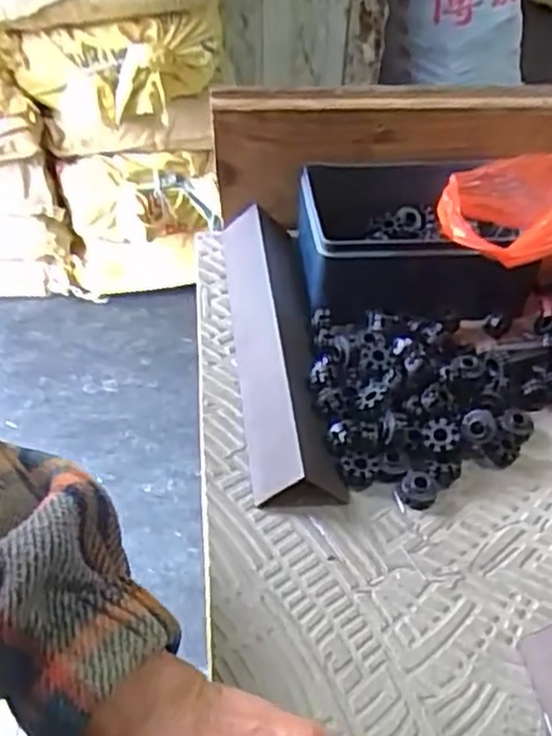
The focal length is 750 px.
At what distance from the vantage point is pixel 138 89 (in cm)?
153.3

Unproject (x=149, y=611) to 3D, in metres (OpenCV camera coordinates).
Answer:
(-0.052, 0.100, 0.301)

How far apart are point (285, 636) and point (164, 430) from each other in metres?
1.203

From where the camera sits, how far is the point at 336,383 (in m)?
0.422

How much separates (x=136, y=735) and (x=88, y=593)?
0.058m

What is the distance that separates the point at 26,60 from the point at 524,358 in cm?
145.1

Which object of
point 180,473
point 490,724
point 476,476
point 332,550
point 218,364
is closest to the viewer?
point 490,724

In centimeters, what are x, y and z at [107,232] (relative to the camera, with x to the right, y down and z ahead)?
(-38.8, -30.9, 180.8)

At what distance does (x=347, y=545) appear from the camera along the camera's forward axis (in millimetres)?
376

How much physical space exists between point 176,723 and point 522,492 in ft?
0.738

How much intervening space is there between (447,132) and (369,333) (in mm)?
166

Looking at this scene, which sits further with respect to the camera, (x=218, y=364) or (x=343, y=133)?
(x=343, y=133)

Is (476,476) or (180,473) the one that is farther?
(180,473)

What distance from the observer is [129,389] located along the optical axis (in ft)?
5.428

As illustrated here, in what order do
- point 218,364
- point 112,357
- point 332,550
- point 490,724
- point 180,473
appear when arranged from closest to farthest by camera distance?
point 490,724 < point 332,550 < point 218,364 < point 180,473 < point 112,357

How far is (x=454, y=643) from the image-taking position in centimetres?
33.9

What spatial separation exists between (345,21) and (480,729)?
6.894 feet

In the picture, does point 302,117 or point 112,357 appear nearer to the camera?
point 302,117

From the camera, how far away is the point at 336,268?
47.1 centimetres

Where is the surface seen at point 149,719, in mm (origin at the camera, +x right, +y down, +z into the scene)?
(-49, 135, 278)

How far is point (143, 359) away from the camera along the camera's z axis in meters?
1.740

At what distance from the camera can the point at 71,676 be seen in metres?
0.275

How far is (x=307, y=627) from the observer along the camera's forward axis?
1.122ft
